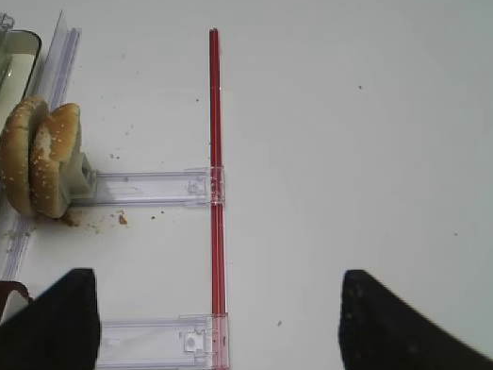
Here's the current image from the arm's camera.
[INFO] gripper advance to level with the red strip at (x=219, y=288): 0.199 meters.
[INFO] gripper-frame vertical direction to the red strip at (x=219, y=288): Down.
